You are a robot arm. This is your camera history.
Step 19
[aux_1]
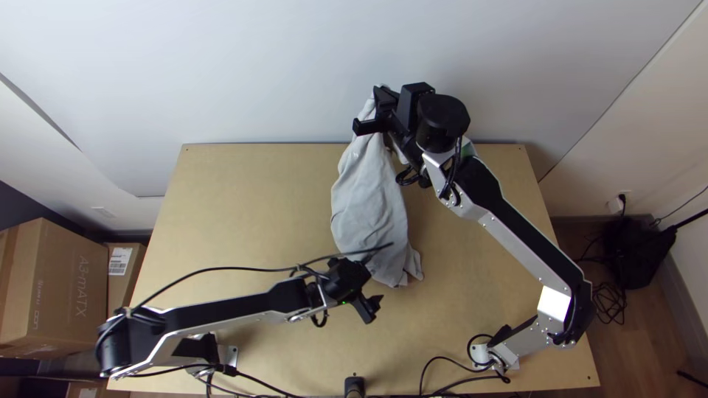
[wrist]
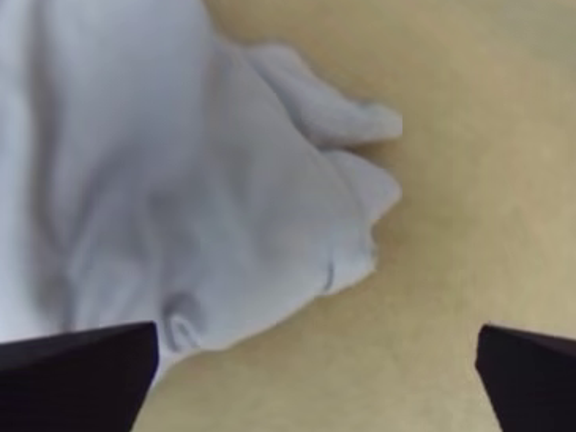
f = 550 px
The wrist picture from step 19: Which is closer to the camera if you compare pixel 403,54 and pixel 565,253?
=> Pixel 565,253.
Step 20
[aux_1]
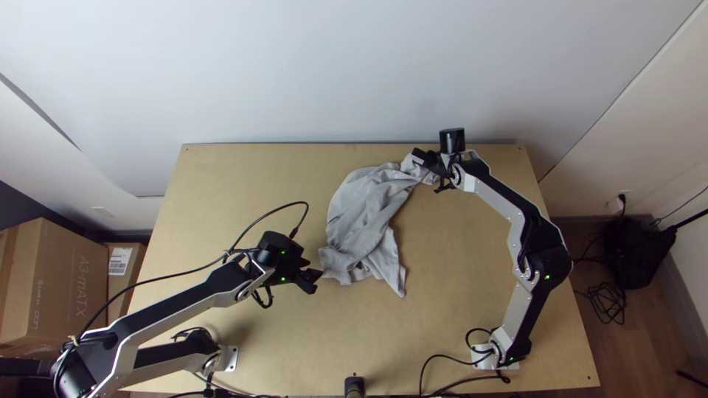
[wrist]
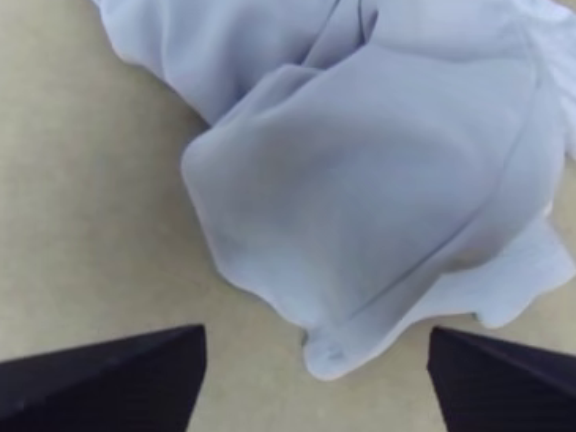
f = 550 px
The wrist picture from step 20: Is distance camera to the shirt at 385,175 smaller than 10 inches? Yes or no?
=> Yes.
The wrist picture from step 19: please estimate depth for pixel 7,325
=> Approximately 7.3 inches.
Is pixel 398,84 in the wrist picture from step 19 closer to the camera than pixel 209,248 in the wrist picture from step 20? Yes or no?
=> No.
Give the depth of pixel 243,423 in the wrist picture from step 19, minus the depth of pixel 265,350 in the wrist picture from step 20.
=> 1.0 inches.
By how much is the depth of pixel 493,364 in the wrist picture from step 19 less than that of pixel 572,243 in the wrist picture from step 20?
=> 4.3 inches.
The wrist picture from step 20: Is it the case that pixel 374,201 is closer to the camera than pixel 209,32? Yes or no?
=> Yes.
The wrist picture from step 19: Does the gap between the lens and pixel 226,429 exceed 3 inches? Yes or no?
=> Yes.
